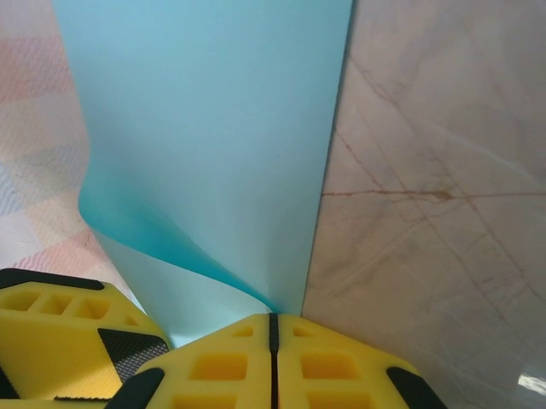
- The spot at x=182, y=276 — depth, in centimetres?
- Approx. 10 cm
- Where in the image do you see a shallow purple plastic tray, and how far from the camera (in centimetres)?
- No shallow purple plastic tray in this image
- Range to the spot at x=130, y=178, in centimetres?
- Approx. 11 cm
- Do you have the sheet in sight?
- Yes
